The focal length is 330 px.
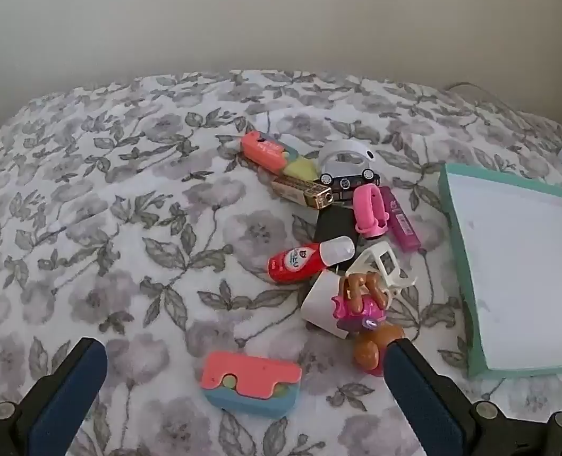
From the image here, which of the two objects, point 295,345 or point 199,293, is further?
point 199,293

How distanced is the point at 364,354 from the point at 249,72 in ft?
1.680

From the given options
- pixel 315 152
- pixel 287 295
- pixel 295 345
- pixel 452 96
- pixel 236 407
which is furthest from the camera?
pixel 452 96

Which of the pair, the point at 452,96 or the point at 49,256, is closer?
the point at 49,256

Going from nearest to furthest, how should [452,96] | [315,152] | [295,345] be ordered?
[295,345] → [315,152] → [452,96]

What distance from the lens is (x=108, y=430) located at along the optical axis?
0.194 metres

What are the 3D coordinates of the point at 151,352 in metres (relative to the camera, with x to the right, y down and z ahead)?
(-0.105, 0.102, 0.239)

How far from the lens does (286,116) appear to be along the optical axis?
43.4 centimetres

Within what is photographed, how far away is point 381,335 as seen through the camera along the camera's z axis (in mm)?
212

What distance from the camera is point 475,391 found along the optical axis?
0.210 meters

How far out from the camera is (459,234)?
278mm

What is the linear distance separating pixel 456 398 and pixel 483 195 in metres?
0.345

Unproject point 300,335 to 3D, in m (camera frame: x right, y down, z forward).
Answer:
(0.017, 0.085, 0.250)

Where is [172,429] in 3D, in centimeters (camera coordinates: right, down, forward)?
(-7.7, 15.0, 20.0)

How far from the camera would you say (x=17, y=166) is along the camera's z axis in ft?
1.402

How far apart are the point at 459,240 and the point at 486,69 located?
17.47 inches

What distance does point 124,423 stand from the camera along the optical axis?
0.653ft

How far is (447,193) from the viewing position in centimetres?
31.3

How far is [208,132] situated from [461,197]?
33.4 cm

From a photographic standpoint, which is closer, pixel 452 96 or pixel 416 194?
pixel 416 194

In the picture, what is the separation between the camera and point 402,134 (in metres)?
0.401

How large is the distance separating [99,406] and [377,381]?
8.83 inches
